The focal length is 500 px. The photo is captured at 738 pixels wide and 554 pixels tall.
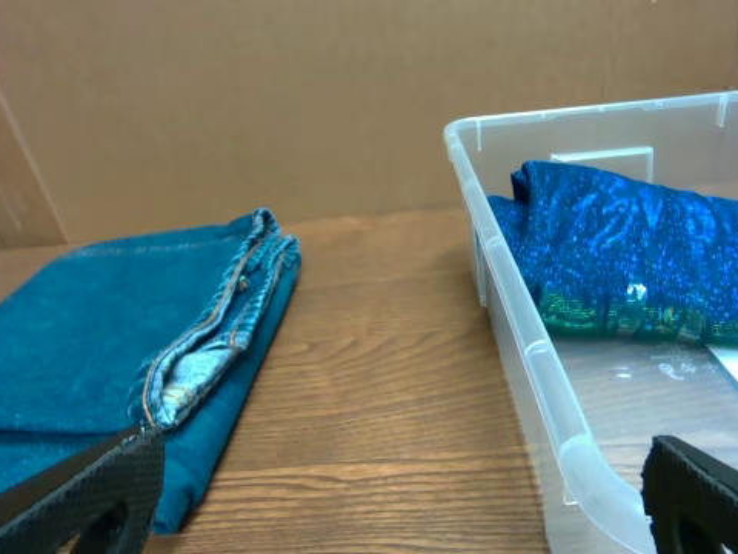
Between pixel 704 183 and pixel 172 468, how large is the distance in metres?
0.486

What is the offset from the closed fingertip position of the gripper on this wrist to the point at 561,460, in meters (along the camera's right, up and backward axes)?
(0.046, -0.015, -0.034)

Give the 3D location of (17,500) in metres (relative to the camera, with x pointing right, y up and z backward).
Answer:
(-0.045, -0.029, -0.067)

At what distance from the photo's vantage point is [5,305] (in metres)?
0.456

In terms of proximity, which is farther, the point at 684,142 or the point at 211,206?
the point at 211,206

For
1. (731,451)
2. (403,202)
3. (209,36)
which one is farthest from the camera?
(403,202)

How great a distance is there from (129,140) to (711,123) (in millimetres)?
612

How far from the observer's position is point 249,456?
1.037 feet

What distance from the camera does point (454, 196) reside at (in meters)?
0.617

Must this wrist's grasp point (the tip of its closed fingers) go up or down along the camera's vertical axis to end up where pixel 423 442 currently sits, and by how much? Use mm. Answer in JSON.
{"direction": "down", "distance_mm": 68}

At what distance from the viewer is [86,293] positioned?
459 mm

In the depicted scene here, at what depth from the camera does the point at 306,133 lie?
1.933ft

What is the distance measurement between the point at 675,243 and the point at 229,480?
1.125ft

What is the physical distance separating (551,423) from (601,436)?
0.178 m

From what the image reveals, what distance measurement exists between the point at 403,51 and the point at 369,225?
0.195 m

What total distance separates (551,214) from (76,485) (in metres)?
0.352

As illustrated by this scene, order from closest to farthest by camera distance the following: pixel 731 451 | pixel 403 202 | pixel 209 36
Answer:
pixel 731 451 < pixel 209 36 < pixel 403 202

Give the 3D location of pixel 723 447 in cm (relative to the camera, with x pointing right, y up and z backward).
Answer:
(19.9, -9.6, -26.6)

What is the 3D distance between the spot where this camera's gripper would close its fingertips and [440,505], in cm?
19.5

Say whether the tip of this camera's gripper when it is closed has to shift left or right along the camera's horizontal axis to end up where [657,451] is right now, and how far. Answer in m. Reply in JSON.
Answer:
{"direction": "right", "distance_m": 0.048}

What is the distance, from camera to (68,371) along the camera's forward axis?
366mm

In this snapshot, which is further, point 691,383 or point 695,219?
point 695,219

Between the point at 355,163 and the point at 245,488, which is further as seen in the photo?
the point at 355,163

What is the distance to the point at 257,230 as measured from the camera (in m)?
0.478

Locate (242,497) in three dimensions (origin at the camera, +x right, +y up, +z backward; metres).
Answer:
(-0.073, -0.127, -0.290)

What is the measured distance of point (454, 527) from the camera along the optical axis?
0.253 m

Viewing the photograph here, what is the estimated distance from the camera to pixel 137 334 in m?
0.385
